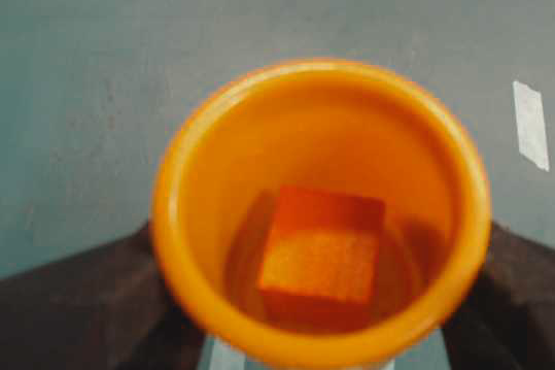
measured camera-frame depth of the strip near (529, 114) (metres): 0.283
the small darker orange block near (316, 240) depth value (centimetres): 12.9
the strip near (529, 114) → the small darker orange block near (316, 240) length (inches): 7.3
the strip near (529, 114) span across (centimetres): 1.2
